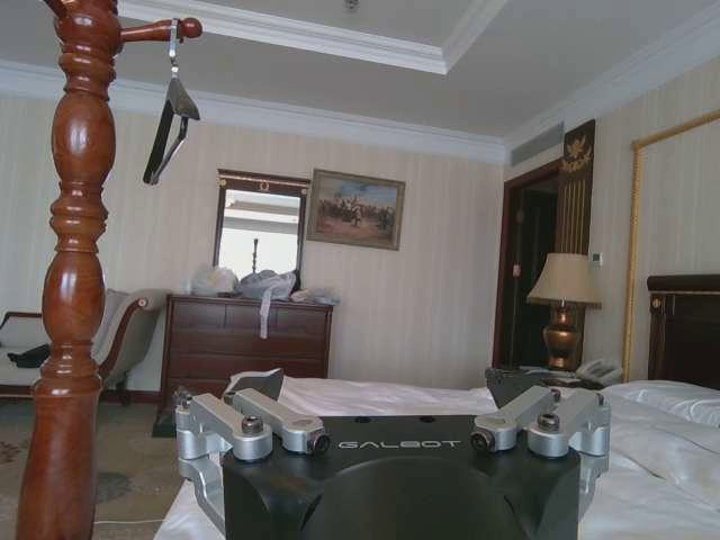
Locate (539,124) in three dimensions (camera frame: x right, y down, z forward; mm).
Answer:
(1434, -1228, 3574)

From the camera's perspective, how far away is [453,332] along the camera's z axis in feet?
13.176

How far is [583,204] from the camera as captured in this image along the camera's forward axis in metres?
3.002

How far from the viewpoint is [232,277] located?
11.055ft

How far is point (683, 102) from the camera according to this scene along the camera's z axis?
232.1cm

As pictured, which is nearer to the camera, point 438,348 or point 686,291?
point 686,291

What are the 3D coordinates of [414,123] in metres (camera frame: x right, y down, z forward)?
(0.461, -1.348, 3.907)

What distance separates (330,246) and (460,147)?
60.11 inches

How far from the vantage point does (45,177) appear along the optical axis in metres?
3.381

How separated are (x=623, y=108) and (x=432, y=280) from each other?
193.3 centimetres

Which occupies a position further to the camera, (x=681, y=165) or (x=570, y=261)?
(x=570, y=261)

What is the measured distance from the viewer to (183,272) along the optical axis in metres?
3.565

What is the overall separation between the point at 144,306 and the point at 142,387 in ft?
3.417

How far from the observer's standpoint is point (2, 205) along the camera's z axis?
3.319m

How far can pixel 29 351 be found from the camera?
2.791 metres

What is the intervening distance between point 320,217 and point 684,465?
3.119m

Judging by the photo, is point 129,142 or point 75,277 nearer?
point 75,277
